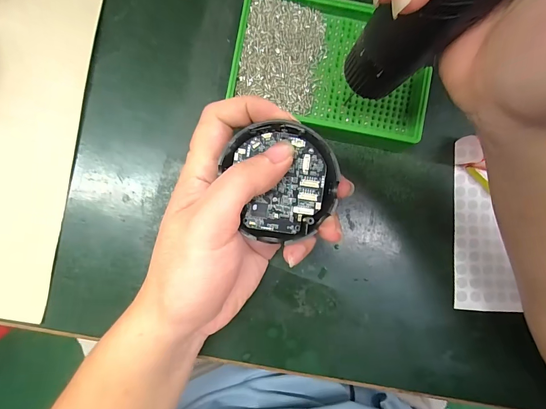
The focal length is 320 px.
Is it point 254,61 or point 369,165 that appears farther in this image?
point 369,165

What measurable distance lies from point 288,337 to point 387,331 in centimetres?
7.6

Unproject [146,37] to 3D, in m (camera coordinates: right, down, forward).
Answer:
(-0.095, -0.125, 0.239)

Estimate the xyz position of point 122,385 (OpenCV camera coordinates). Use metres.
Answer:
(-0.086, 0.103, 0.181)

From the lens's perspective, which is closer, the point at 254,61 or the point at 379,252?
the point at 254,61

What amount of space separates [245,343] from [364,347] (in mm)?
88

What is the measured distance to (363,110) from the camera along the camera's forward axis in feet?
0.760

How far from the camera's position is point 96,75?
0.238 m

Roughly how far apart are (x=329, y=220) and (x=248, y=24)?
0.474ft

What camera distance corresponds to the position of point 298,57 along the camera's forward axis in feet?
0.734

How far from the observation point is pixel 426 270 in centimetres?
24.6

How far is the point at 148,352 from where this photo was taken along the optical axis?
176mm

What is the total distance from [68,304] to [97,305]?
0.019 m

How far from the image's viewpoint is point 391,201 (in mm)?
245

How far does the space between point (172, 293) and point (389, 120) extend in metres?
0.186

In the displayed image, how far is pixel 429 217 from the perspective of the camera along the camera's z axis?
250mm

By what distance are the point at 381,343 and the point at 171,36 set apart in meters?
0.280

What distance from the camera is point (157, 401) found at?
19.7cm

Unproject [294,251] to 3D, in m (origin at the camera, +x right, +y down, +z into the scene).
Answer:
(0.013, 0.028, 0.190)

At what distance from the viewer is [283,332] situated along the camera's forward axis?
9.33 inches
